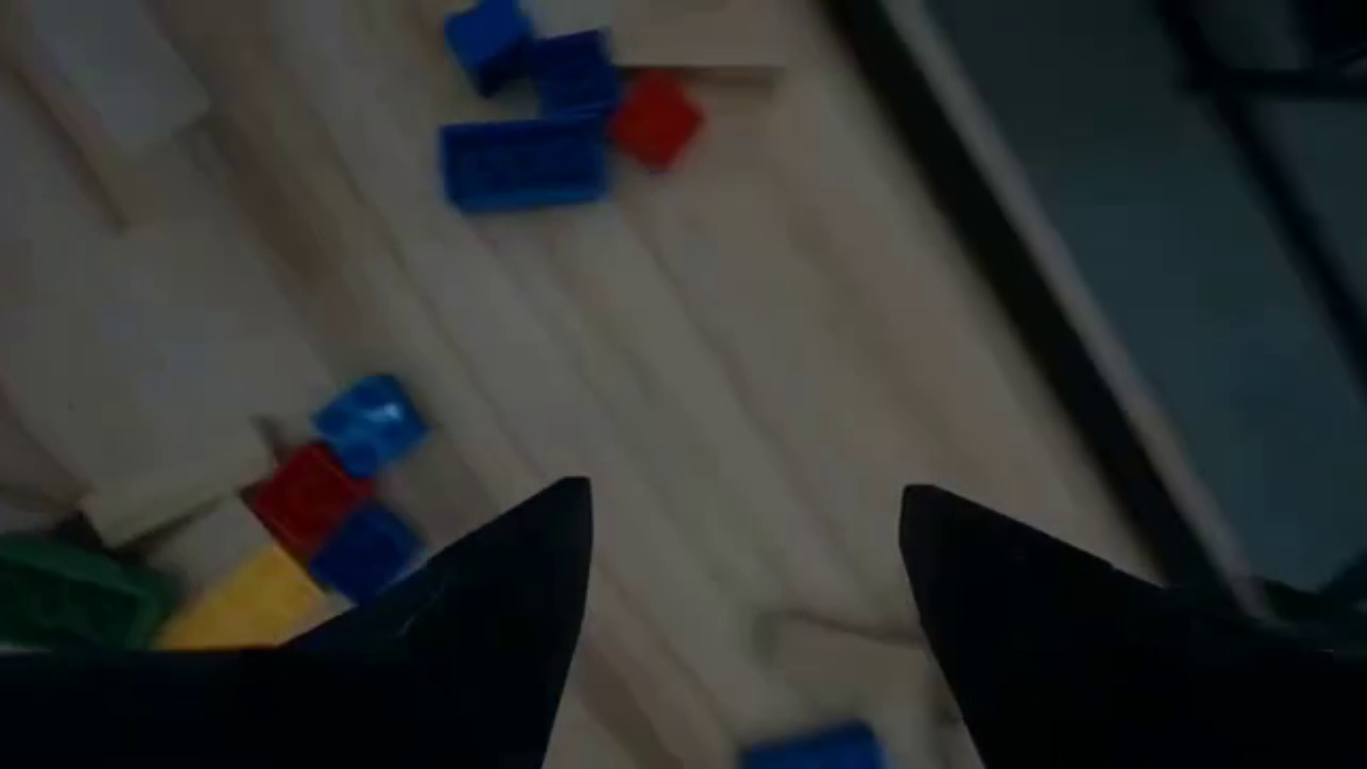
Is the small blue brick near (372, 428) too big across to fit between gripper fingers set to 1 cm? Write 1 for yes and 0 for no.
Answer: 1
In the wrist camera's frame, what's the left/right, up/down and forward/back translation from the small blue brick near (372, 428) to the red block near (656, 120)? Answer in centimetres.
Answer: 11.5 right / 13.0 up / 1.3 forward
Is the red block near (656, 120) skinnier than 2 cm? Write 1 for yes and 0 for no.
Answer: 0
